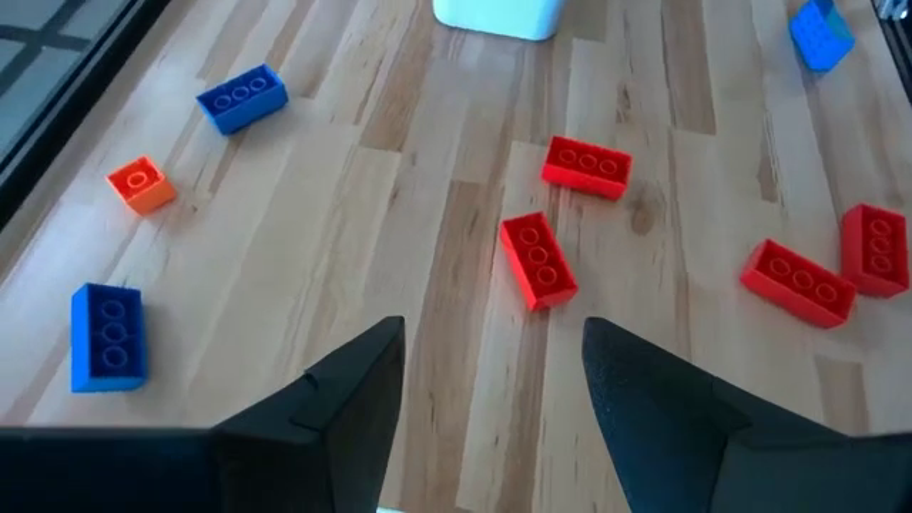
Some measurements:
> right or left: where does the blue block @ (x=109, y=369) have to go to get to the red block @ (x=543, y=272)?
right
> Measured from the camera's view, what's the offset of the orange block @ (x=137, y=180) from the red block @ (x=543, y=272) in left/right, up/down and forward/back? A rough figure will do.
left: 30 centimeters, up: 7 centimeters and forward: 2 centimeters
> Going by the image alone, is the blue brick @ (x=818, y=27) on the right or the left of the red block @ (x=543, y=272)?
right
